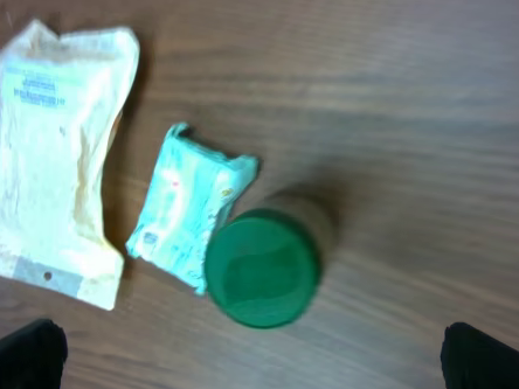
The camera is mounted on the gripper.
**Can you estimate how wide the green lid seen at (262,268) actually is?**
Something like 6.3 cm.

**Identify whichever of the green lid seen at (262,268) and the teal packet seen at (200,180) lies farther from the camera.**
Farther: the teal packet

